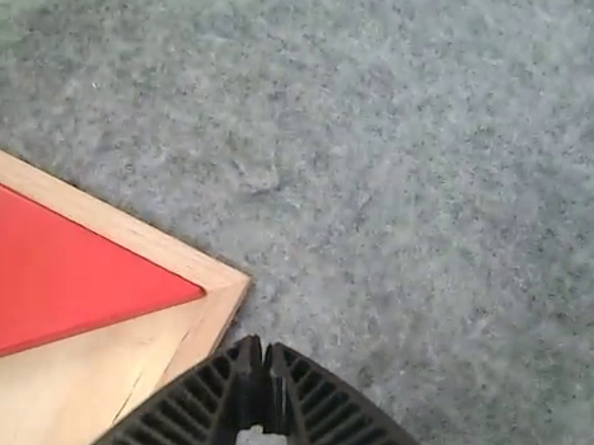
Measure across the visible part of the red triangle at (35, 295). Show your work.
Actual span ≈ 4.5 cm
Endpoints: (6, 354), (73, 223)
Span in the image = √((73 - 6)² + (354 - 223)²) = 147 px
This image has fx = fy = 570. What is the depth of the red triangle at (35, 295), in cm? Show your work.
Distance from the camera = focal length × actual span / span in the image = 570 × 4.5 / 147 = 17.4 cm
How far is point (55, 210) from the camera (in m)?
0.186
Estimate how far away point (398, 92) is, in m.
0.220
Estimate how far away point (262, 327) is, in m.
0.188
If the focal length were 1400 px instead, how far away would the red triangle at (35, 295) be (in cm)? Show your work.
Distance from the camera = focal length × actual span / span in the image = 1400 × 4.5 / 147 = 42.9 cm
